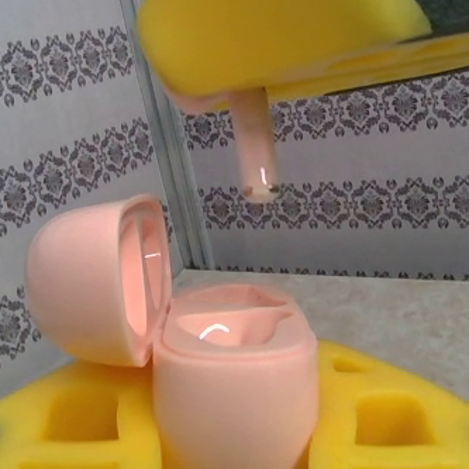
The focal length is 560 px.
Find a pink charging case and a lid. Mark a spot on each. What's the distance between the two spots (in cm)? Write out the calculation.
Pink charging case: pixel (238, 359), depth ≈ 5.9 cm
Lid: pixel (97, 269), depth ≈ 6.5 cm
Difference in the image plane ≈ 1.9 cm
Depth difference = 6.5 − 5.9 = 0.6 cm
Straight-line distance = √(difference in the image plane² + depth difference²) = √(1.9² + 0.6²) = 2.0 cm
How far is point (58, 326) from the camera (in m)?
0.068
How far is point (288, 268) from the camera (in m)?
0.840
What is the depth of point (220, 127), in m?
0.821
